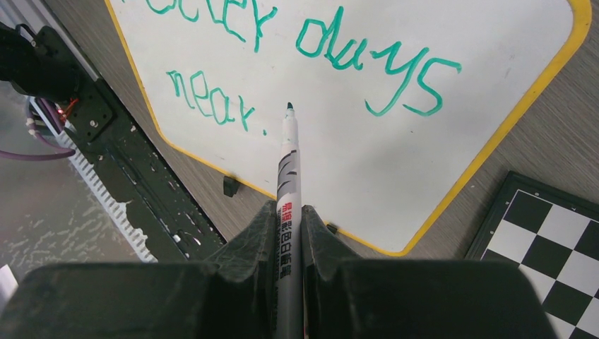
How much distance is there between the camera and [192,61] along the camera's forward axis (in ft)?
0.926

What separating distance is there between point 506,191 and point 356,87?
231 millimetres

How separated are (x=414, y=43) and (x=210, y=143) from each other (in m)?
0.264

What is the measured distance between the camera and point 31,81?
1.314 ft

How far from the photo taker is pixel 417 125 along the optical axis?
21.0cm

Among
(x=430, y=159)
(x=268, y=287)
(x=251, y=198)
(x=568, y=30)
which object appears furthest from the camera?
(x=251, y=198)

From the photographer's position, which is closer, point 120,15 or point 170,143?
point 120,15

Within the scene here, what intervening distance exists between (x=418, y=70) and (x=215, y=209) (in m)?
0.331

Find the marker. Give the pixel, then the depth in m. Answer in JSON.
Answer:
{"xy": [288, 162], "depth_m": 0.136}

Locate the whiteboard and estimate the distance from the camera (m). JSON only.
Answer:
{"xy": [395, 169], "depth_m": 0.249}

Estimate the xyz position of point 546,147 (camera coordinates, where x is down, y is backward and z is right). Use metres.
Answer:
(-0.029, -0.333, 0.276)

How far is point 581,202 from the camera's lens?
1.024ft

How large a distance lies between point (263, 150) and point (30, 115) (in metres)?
0.457

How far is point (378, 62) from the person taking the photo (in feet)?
0.635

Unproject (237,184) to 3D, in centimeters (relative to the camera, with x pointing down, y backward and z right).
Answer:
(1.5, -40.4, -7.6)

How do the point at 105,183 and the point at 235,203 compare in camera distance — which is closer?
the point at 235,203

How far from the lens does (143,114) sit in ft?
1.502

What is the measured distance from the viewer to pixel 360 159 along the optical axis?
0.261 m

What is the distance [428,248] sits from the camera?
36.5cm
